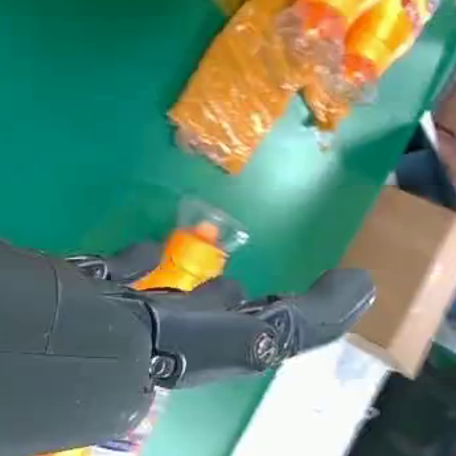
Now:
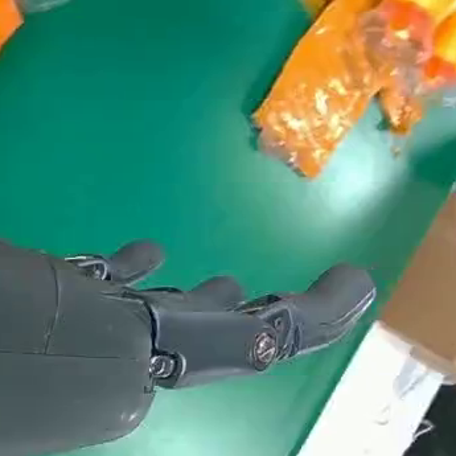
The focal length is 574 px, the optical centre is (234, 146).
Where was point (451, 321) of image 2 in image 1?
[384, 309]
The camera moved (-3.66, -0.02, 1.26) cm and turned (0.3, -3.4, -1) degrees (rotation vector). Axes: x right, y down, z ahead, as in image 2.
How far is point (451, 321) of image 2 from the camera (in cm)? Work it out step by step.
Same point in image 1: (384, 309)
Lens distortion: small
Without the rotation = (384, 309) rotated by (-0.3, 3.4, 1) degrees = (418, 318)
Shift in x = 418 - 451 = -33 px
Pixels from centre = 418 - 234 = 184 px
Depth = (focal length × move right - pixels from centre × move ahead) / shift = (574 × (-3.66) - 184 × 1.26) / (-33) = (-2100.84 - 231.84) / (-33) = -2332.68 / (-33) = 70.7 cm
